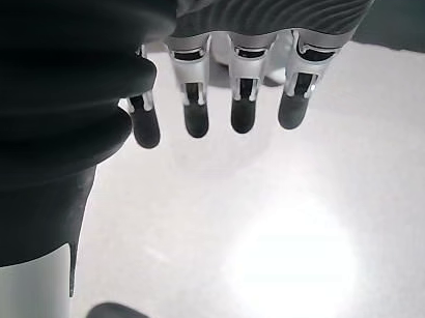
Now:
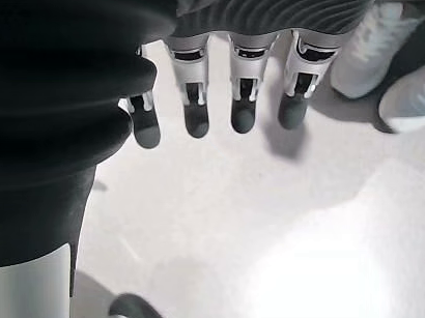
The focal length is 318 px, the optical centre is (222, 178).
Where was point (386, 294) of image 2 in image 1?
[326, 212]
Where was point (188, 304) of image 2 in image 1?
[165, 289]
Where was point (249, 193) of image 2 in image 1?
[184, 174]
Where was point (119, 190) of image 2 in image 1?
hidden
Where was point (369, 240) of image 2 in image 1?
[297, 175]
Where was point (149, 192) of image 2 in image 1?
[93, 206]
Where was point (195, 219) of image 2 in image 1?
[144, 214]
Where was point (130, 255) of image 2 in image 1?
[95, 269]
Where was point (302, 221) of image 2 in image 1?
[237, 180]
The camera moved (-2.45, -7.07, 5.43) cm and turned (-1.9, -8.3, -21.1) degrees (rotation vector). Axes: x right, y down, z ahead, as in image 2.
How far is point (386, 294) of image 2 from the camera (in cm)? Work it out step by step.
Match in image 1: (326, 212)
Lens distortion: small
With the camera's turn undone = (326, 212) rotated by (1.9, 8.3, 21.1) degrees = (359, 249)
Disparity in y = 249 - 294 = -45 px
Pixels from centre = 249 - 178 = 71 px
Depth = (focal length · move down - pixels from centre · move ahead) / disparity = (318 · (-7.07) - 71 · 5.43) / (-45) = (-2248.26 - 385.53) / (-45) = -2633.79 / (-45) = 58.5 cm
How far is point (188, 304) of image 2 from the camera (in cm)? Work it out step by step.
Match in image 1: (165, 289)
Lens distortion: small
With the camera's turn undone = (165, 289) rotated by (1.9, 8.3, 21.1) degrees = (178, 256)
Disparity in y = 256 - 304 = -48 px
Pixels from centre = 256 - 178 = 78 px
Depth = (focal length · move down - pixels from centre · move ahead) / disparity = (318 · (-7.07) - 78 · 5.43) / (-48) = (-2248.26 - 423.54) / (-48) = -2671.8 / (-48) = 55.7 cm
